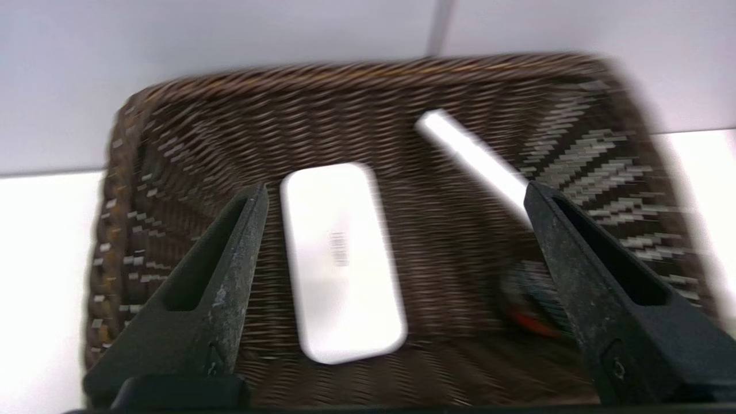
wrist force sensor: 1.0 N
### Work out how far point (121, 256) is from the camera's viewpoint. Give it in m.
Around 0.181 m.

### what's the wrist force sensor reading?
The wrist force sensor reads 1.0 N.

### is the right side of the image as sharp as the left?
No, the right side is noticeably blurrier.

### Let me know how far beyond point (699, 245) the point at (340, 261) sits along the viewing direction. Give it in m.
It's 0.076 m farther away.

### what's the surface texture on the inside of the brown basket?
woven wicker pattern

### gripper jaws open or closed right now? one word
Open

